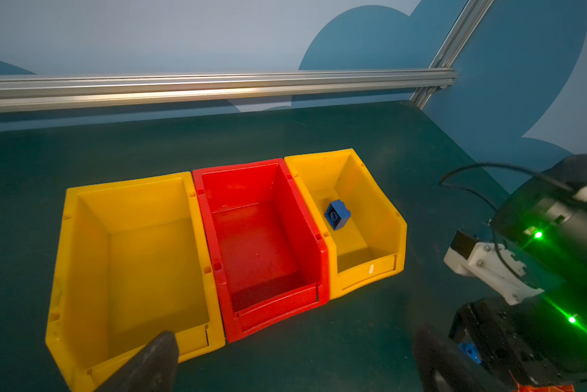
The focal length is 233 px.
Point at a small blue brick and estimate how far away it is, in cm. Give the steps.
Pixel: (337, 215)
Edges: (330, 204), (344, 224)
Span in the image = sqrt((344 - 330)^2 + (224 - 204)^2) = 24 px
Actual span ≈ 3.6 cm
Depth = focal length * actual span / span in the image = 233 * 3.6 / 24 = 35.0 cm
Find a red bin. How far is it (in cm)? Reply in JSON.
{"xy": [237, 170], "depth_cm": 29.9}
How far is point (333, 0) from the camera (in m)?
0.420
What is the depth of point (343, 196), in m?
0.386
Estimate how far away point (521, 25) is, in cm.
48.5
